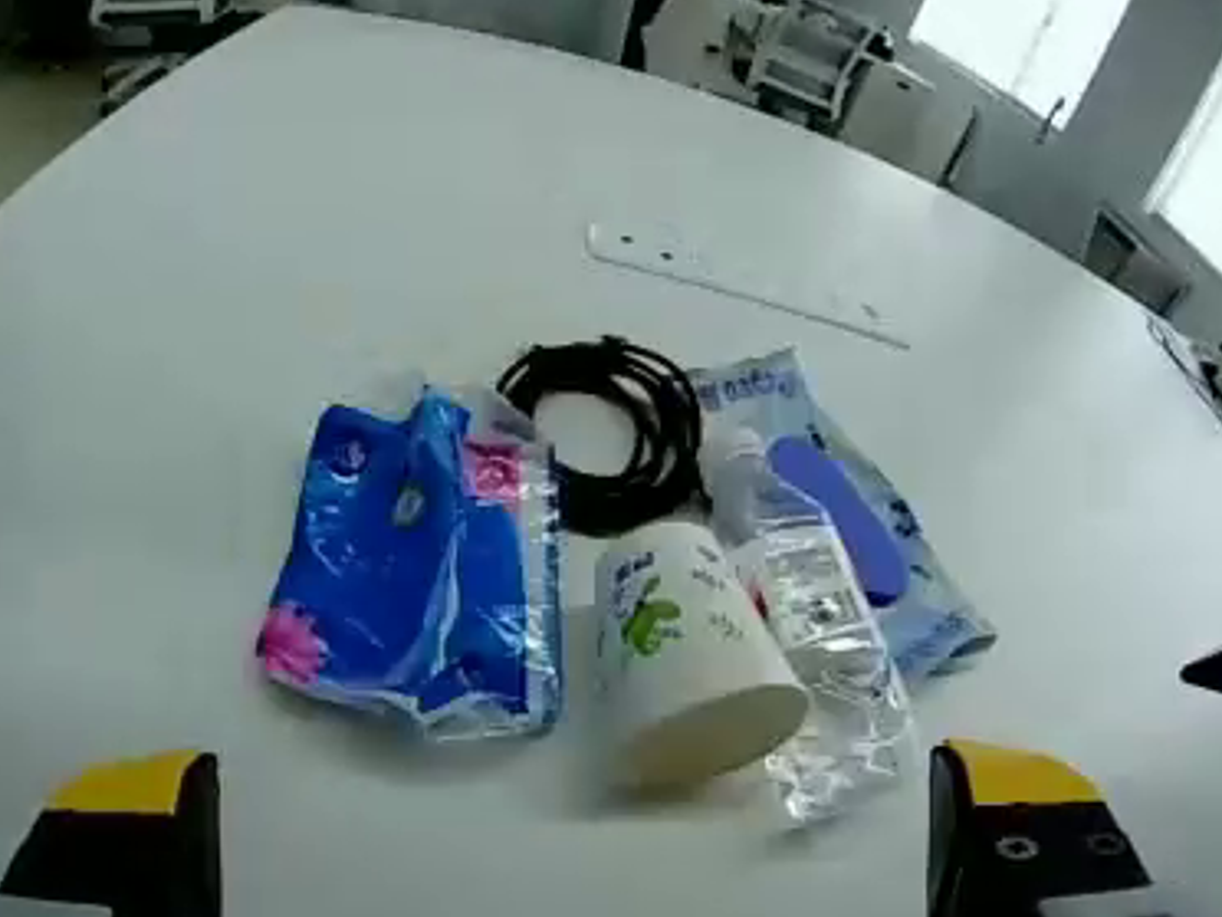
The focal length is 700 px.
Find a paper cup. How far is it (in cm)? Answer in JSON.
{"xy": [698, 688], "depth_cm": 20.0}
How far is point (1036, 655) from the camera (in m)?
0.339
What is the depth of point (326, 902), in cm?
17.6
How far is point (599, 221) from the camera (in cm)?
52.4
